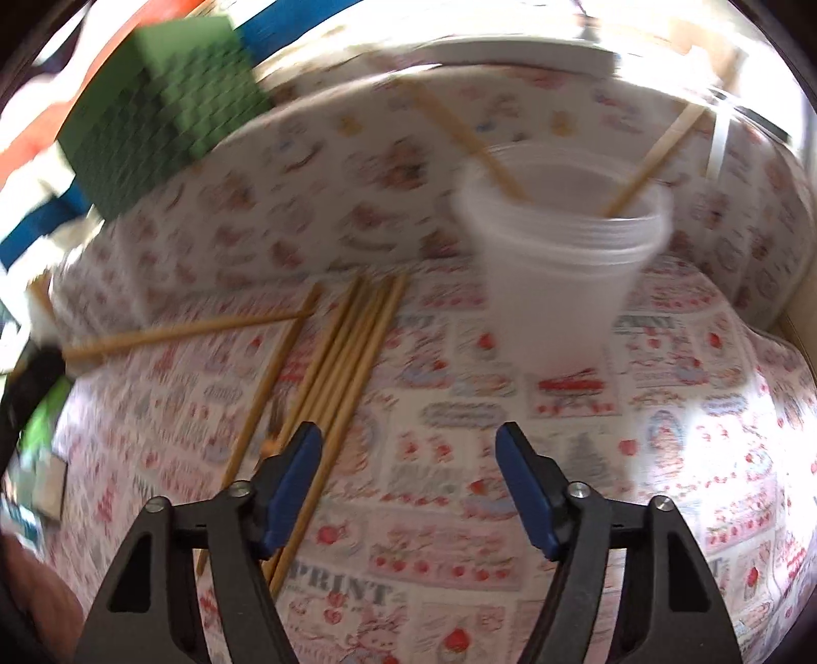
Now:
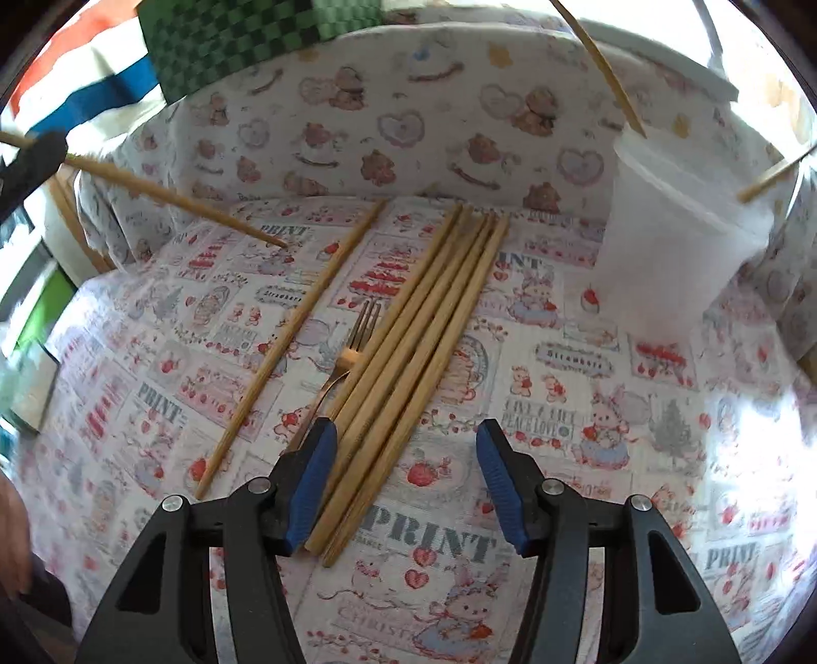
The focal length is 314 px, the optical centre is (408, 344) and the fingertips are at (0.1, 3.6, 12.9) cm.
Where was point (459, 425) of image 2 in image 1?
[353, 492]
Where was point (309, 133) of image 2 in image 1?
[222, 235]
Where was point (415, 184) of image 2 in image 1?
[322, 260]
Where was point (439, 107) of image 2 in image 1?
[316, 187]
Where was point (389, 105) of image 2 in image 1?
[275, 198]
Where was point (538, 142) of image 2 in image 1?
[413, 194]
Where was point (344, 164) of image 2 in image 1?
[258, 256]
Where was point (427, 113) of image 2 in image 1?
[308, 196]
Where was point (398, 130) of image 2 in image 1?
[290, 218]
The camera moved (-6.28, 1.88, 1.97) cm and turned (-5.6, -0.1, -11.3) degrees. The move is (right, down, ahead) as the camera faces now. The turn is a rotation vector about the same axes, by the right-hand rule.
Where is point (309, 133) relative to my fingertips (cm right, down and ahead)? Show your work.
In image 1: (222, 235)
Lens distortion: too large to triangulate
Estimated depth ≈ 20.1 cm
Right of the camera ≈ -8.0 cm
Down from the camera ≈ -17.0 cm
From the fingertips = (right, down, depth) - fingertips = (-8.0, -17.0, 20.1) - (0.1, 3.6, 12.9) = (-8.1, -20.6, 7.2) cm
Between the fingers? no
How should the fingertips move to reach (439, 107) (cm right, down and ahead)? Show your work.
In image 1: (316, 187)
Lens distortion: too large to triangulate
Estimated depth ≈ 16.7 cm
Right of the camera ≈ 2.1 cm
Down from the camera ≈ -16.1 cm
From the fingertips = (right, down, depth) - fingertips = (2.1, -16.1, 16.7) - (0.1, 3.6, 12.9) = (2.0, -19.7, 3.8) cm
Between the fingers? no
